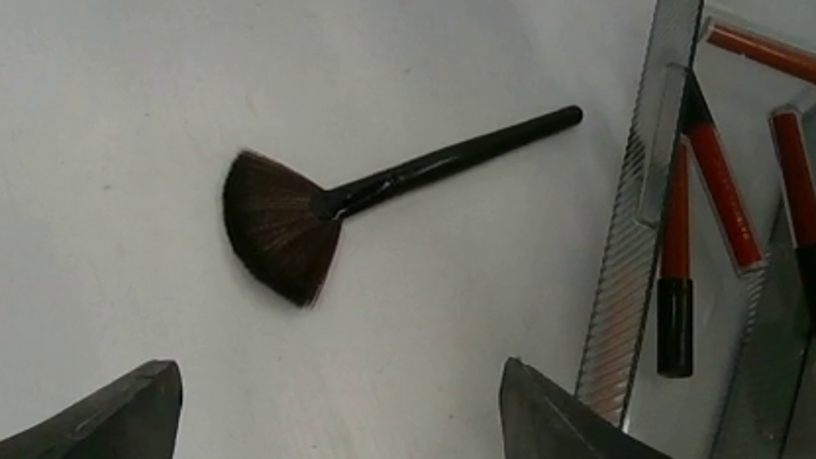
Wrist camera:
Which side of the fingers is the fan brush on, and how far over (centimetres)? Tell me briefly.
=> Probably 3.5cm to the left.
If the gripper moves 10cm in the direction it points, is it still short of the fan brush, or not?
=> Yes.
